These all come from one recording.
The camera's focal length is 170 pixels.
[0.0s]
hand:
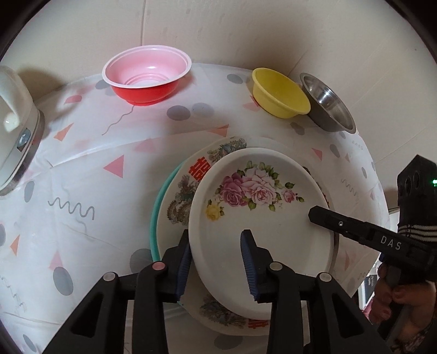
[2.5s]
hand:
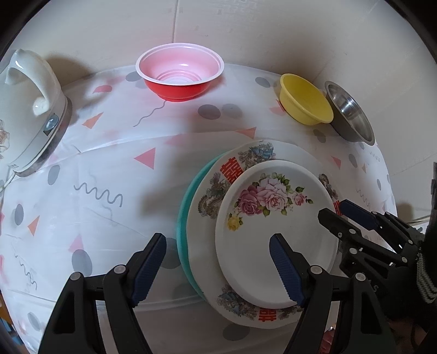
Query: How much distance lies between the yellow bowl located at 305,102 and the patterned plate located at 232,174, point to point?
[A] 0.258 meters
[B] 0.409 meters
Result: [A]
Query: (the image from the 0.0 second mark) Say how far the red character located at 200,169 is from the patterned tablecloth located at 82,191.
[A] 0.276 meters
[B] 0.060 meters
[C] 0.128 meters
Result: [C]
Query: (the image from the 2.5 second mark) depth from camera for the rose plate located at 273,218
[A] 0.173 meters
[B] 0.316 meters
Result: [A]
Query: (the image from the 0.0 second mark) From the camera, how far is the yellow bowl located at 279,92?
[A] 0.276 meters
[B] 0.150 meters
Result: [A]
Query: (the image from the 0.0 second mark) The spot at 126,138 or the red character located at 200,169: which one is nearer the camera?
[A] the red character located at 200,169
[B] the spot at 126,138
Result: [A]
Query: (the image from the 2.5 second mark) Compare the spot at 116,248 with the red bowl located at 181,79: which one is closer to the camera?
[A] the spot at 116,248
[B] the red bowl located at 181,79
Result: [A]
